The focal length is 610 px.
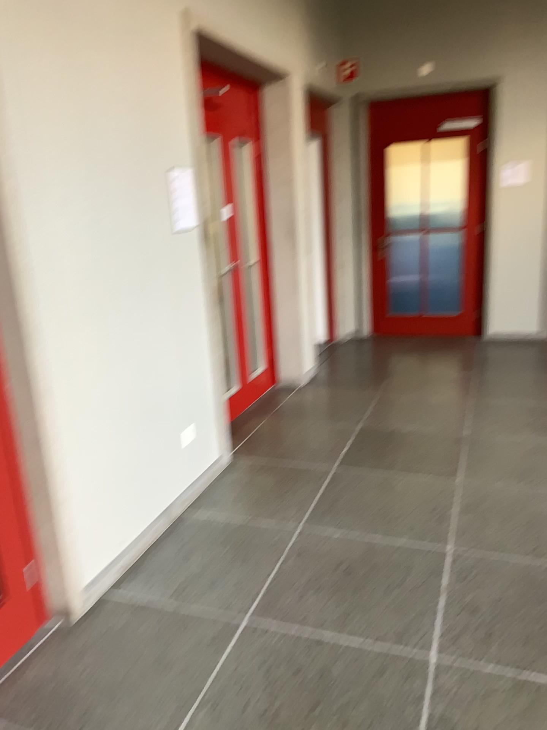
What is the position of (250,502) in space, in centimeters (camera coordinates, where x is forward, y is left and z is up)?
(324, 13, -74)

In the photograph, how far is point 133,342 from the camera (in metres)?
2.77

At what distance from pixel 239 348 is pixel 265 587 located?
231 cm

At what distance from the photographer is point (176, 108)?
3092 millimetres

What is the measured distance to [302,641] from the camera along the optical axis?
7.17 feet

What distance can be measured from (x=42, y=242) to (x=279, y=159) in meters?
3.00

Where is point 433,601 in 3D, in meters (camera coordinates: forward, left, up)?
(2.36, -0.62, -0.93)

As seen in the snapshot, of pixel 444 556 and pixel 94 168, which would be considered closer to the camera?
pixel 94 168

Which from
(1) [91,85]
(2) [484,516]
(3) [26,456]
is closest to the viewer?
(3) [26,456]

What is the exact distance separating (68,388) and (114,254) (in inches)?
24.7

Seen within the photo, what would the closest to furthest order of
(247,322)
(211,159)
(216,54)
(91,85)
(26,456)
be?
(26,456)
(91,85)
(216,54)
(211,159)
(247,322)

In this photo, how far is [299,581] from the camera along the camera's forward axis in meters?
2.52

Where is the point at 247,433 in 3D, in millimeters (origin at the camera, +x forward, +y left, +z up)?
(4184, 184, -486)

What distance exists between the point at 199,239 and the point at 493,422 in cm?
229

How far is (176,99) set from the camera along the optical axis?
3086mm

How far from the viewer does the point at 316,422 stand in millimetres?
4332

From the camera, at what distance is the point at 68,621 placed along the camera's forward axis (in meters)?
2.34

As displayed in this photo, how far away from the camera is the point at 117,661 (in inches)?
83.9

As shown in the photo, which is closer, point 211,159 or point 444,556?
point 444,556

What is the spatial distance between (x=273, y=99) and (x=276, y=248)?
44.1 inches

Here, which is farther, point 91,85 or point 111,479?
point 111,479

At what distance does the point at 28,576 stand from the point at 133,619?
1.41ft

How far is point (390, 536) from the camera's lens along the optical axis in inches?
111
